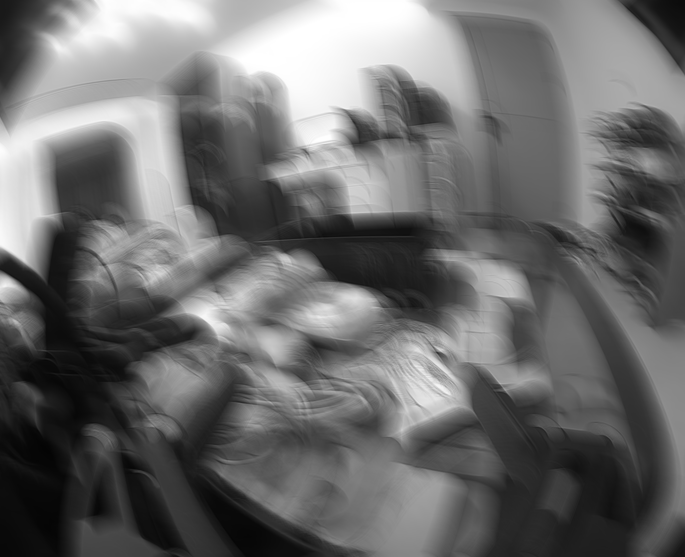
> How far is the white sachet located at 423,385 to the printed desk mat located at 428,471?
60 mm
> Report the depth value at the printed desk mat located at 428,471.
115 mm
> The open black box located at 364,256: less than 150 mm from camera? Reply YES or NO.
NO
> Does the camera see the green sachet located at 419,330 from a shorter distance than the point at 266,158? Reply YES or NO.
YES
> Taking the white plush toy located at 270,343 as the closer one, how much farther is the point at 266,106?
1915 mm
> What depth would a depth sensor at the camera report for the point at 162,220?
2803 mm
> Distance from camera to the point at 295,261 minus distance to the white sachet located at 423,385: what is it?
91 mm
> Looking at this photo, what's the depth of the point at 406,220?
332 mm
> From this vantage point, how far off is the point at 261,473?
122 mm
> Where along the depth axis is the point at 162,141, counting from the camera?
2268 mm
